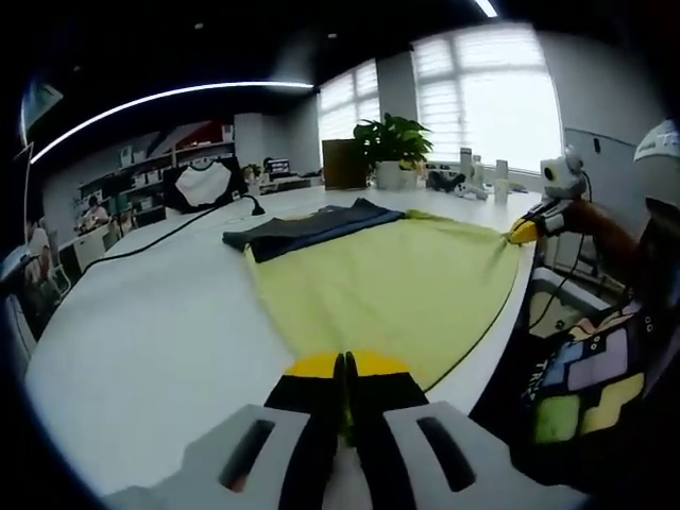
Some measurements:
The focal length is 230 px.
**Question:** Which is closest to the camera between the potted plant at pixel column 393, row 143 and the dark blue cloth at pixel column 308, row 225?
**Answer:** the dark blue cloth

**Question:** Along the viewing direction, how far away is the yellow-green garment at pixel column 393, row 287?
**Answer:** approximately 18.7 centimeters

**Question:** Please report the distance between the lens and point column 522, row 305.
**Answer:** approximately 15.0 centimeters

**Question:** Find the distance between point column 221, row 364 and the camera.
**Answer:** approximately 11.1 centimeters

**Question:** How far back from the lens is point column 227, row 140?
**Answer:** approximately 404.4 centimeters

**Question:** Give me the range from the camera to point column 191, row 250.
**Answer:** approximately 32.9 centimeters

**Question:** Which would the camera see as farther away: point column 204, row 378 or point column 487, row 283?
**Answer:** point column 487, row 283

**Question:** i need the depth for point column 381, row 164
**Answer:** approximately 95.5 centimeters

